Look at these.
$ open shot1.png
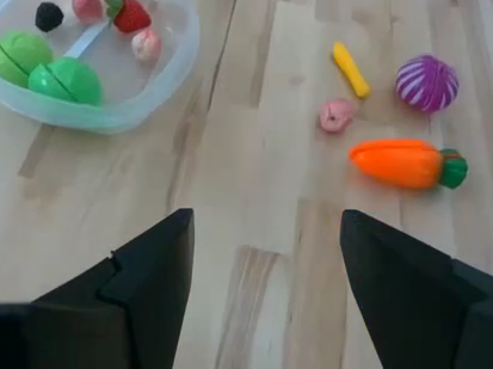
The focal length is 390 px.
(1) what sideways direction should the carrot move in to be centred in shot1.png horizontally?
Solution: Left
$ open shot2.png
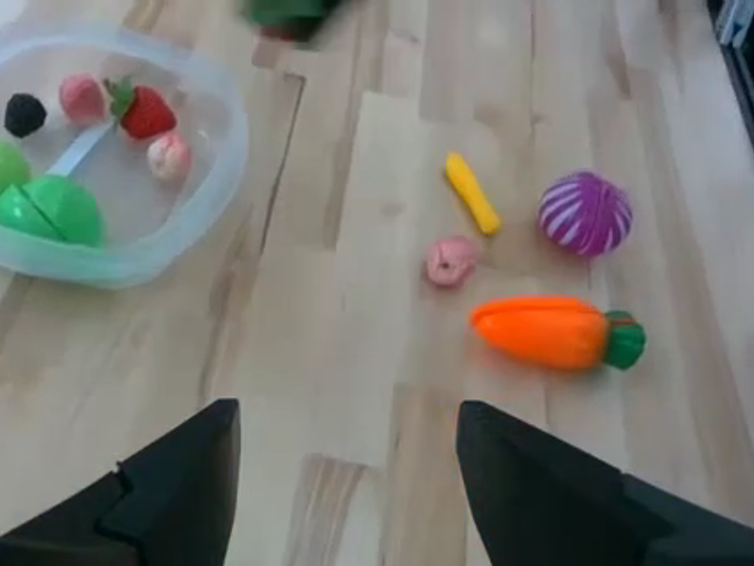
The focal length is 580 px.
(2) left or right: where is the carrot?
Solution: Right
